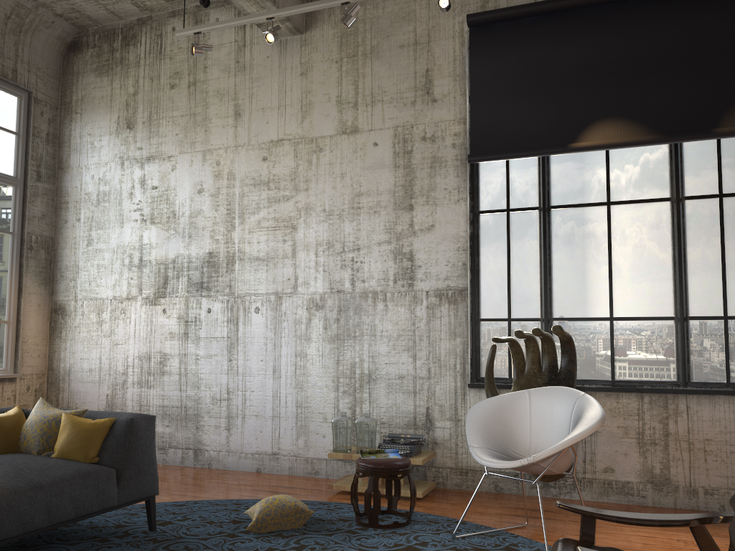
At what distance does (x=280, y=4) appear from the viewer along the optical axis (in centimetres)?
636

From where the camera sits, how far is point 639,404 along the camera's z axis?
540cm

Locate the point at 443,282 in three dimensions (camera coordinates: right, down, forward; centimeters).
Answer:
(72, -13, 608)

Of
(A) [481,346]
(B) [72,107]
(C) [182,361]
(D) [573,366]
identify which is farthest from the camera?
(B) [72,107]

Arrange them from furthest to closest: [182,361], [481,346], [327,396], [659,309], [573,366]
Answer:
[182,361], [327,396], [481,346], [659,309], [573,366]

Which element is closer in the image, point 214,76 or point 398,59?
point 398,59

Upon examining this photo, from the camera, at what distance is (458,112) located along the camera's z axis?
6.17 m

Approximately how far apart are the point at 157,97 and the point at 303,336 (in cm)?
342

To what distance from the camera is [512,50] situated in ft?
19.6

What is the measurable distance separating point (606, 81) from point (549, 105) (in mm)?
522

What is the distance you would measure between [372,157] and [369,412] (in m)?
2.55

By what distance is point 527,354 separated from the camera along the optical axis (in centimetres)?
535

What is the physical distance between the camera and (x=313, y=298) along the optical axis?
6558 mm

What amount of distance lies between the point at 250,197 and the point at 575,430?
4350mm

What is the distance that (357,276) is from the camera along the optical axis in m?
6.41

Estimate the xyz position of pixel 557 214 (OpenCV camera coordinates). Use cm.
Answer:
(175, -75, 586)

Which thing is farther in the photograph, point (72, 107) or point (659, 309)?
point (72, 107)

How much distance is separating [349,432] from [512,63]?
3.76m

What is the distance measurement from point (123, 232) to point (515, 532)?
18.0 feet

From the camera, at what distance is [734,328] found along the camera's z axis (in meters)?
5.28

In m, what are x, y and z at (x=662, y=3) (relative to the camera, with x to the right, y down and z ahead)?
(2.57, -2.56, 5.55)

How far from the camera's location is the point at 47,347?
7.77 meters

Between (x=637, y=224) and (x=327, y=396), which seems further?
(x=327, y=396)
